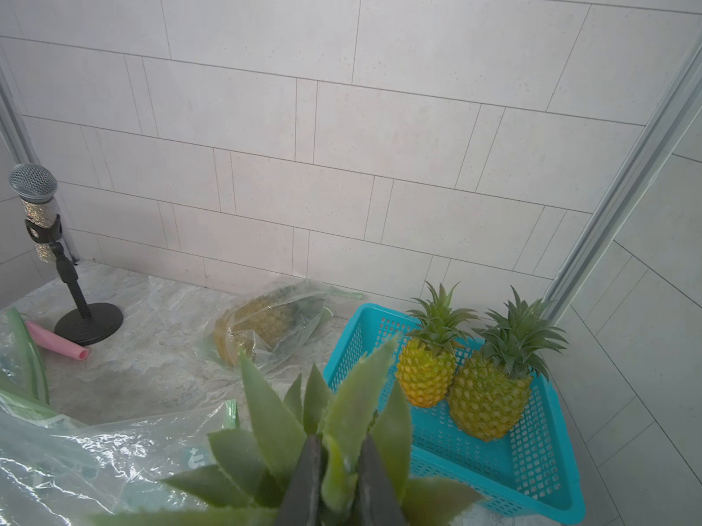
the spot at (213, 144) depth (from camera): 0.60 m
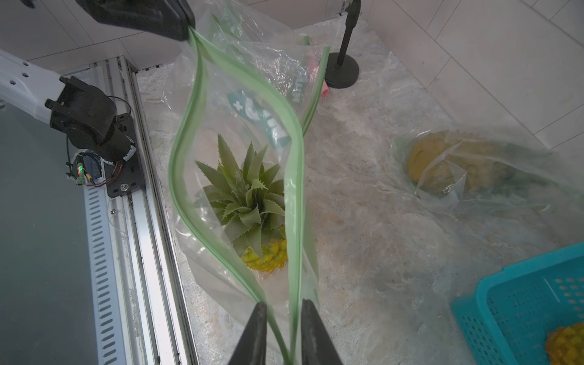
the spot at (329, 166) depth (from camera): 0.47 m
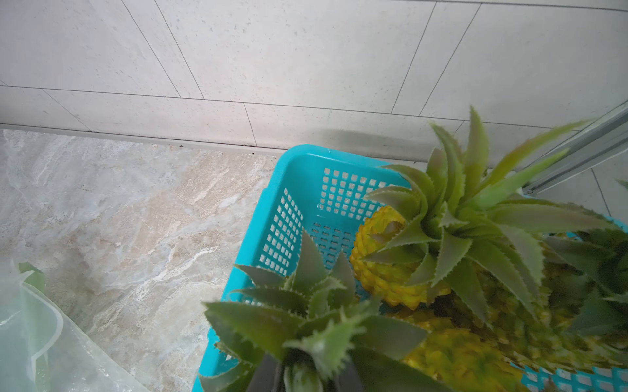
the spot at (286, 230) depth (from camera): 0.27 m
